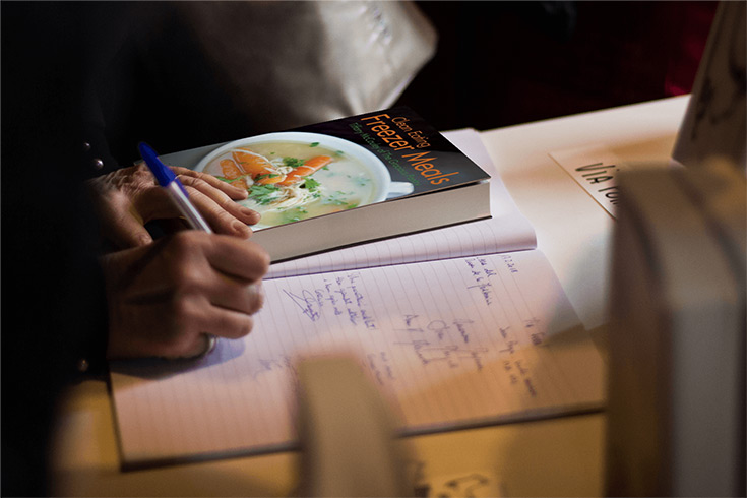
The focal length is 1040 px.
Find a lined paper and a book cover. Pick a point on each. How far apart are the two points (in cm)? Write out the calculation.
Lined paper: at (392, 339), depth ~ 58.6 cm
Book cover: at (350, 182), depth ~ 66.1 cm
Gap in the image plane ~ 9.7 cm
Depth gap = 66.1 - 58.6 = 7.5 cm
Straight-line distance = sqrt(gap in the image plane**2 + depth gap**2) = sqrt(9.7**2 + 7.5**2) = 12.3 cm
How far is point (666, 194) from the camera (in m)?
0.42
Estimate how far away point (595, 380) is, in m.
0.55
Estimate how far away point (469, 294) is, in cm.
61.8
